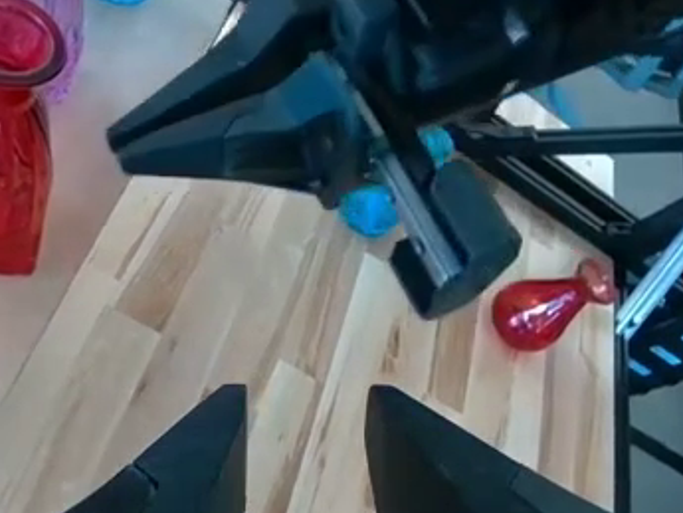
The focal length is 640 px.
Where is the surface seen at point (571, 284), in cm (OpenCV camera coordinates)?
(20.1, 2.6, 59.9)

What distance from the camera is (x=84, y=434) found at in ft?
1.247

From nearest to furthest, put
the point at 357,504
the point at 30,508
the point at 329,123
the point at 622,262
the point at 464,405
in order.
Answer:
the point at 329,123 < the point at 30,508 < the point at 357,504 < the point at 464,405 < the point at 622,262

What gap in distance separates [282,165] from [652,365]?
84.1 cm

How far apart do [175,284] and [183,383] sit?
0.077 meters

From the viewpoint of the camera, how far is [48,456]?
1.188ft

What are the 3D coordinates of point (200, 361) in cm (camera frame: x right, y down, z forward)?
(-10.2, 7.6, 45.0)

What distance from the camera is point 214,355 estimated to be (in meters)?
0.459

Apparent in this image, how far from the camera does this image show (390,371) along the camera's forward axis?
544 millimetres

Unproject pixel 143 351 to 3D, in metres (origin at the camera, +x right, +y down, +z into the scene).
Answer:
(-0.137, 0.066, 0.428)

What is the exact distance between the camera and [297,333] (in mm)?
509

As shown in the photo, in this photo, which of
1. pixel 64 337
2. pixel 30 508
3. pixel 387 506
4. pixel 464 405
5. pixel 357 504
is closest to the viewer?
pixel 387 506

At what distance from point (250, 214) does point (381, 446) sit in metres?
0.454

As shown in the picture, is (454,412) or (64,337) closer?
(64,337)

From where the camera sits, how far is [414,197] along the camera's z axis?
0.212 meters

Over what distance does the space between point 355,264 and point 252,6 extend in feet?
1.225

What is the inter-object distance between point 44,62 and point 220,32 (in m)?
0.218

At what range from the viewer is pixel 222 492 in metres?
0.069

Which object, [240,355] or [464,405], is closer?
[240,355]

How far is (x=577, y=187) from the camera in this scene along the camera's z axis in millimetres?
809

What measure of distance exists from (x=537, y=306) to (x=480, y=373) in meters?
0.081

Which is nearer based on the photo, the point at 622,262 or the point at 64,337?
the point at 64,337

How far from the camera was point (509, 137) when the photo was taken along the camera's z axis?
2.385ft
